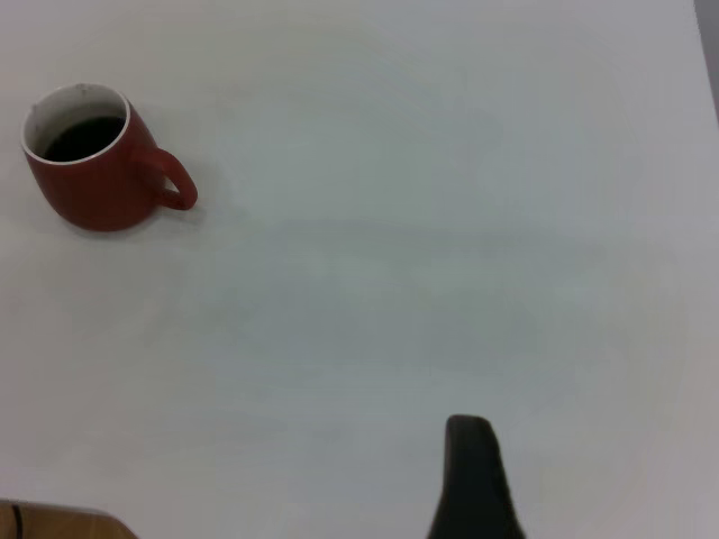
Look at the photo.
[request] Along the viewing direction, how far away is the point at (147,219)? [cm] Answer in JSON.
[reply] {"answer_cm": 57}
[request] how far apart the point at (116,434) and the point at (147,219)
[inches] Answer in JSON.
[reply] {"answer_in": 7}
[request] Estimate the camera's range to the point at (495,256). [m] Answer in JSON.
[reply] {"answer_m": 0.55}
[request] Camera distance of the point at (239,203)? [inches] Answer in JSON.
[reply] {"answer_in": 23}
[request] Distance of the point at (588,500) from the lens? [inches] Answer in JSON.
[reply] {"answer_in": 18}
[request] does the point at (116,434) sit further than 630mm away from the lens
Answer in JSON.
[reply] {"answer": false}
